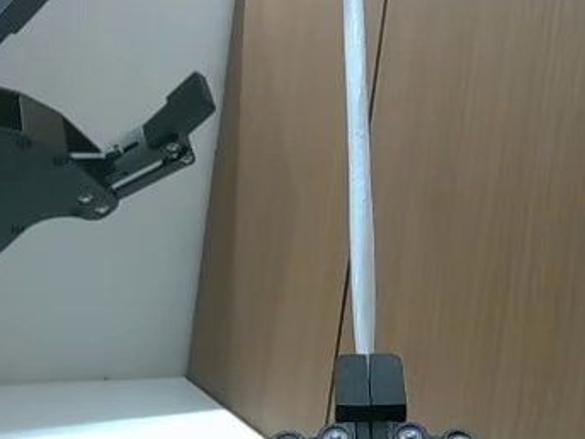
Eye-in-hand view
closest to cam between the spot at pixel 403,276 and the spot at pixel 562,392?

The spot at pixel 562,392

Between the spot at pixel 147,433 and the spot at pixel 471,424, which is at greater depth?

The spot at pixel 147,433

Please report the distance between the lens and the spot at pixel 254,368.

0.911 metres

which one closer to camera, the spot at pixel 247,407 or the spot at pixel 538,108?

The spot at pixel 538,108

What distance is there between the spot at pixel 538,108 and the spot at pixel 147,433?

0.594 metres

